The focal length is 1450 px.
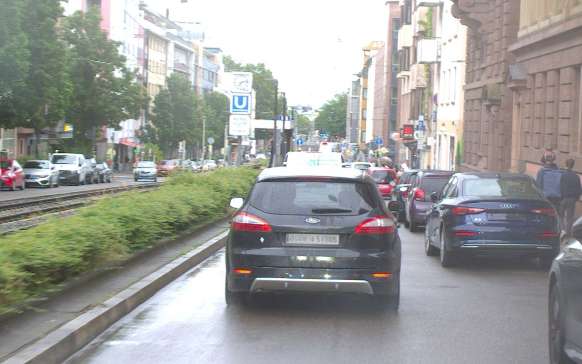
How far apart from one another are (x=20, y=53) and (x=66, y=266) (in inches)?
2040

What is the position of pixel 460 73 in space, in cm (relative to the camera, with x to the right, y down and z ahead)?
(809, -513, 6918)

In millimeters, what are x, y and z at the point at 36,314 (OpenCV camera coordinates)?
(-2019, 1038, 11490)

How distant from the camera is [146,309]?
46.7 feet

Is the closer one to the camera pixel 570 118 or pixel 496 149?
pixel 570 118

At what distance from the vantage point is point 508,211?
2114cm

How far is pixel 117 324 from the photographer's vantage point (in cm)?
1282

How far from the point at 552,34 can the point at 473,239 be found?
55.9 ft

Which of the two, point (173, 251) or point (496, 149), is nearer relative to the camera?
point (173, 251)

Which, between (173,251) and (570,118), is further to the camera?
(570,118)

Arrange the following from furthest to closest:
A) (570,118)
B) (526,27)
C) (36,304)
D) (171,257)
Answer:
1. (526,27)
2. (570,118)
3. (171,257)
4. (36,304)

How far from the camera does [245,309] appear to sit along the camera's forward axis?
13884mm

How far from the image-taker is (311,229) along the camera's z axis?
13810 millimetres

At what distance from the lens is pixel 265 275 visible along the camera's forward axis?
45.3ft

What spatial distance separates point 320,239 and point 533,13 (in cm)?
3386

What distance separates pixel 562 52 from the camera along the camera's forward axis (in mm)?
37145

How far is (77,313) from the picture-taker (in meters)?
11.9

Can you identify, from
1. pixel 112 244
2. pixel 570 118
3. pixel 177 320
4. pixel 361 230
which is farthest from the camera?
pixel 570 118

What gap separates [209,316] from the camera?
532 inches

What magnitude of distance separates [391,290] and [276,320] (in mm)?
1220

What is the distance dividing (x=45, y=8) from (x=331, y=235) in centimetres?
6375

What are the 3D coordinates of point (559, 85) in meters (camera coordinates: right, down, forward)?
(7.07, -2.51, 38.32)

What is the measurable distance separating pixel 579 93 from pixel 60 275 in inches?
885
